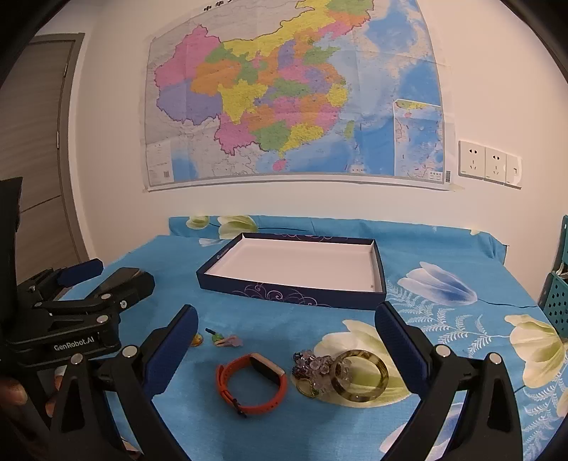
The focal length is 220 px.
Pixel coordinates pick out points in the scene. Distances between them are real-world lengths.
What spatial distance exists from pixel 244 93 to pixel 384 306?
576 millimetres

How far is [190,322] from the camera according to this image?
0.311ft

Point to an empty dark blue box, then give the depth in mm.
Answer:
(294,292), 300 mm

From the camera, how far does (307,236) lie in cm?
46.3

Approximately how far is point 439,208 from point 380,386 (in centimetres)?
45.8

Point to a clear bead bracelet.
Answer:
(314, 367)

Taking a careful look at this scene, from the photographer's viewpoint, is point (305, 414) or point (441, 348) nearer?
point (441, 348)

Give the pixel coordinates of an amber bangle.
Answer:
(360, 376)

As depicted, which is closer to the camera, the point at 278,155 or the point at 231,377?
the point at 231,377

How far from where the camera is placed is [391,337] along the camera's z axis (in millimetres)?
86

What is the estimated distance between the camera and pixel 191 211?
640 millimetres

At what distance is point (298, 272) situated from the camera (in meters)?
0.39

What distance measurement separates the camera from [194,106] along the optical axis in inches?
19.75

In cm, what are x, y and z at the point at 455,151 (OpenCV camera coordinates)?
(41.3, -22.7, 36.9)

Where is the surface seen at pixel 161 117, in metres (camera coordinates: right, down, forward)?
(-0.405, -0.419, 0.540)

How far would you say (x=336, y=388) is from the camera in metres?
0.17

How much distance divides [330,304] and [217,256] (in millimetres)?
233

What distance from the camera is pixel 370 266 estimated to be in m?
0.39

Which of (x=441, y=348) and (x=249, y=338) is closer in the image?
(x=441, y=348)

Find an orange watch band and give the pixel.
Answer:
(254, 383)

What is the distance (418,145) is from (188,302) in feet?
1.89
